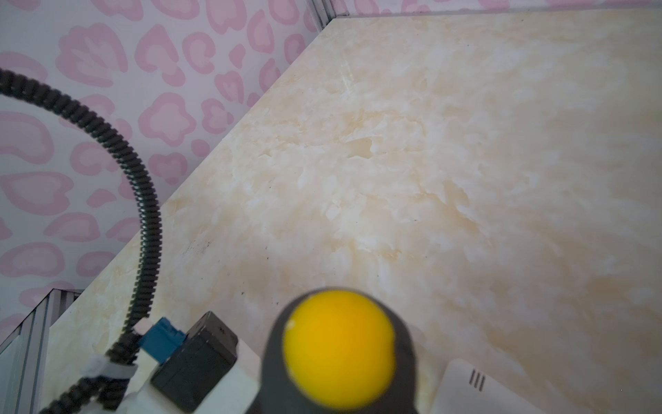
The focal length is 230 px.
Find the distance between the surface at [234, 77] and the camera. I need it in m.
Roughly 0.465 metres from the viewpoint.
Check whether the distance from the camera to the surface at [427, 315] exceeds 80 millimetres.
yes
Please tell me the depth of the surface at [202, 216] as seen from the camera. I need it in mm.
334 millimetres.
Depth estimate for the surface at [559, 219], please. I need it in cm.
About 15.8 centimetres from the camera.
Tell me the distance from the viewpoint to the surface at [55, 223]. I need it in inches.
It's about 15.3 inches away.
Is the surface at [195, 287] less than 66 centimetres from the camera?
yes
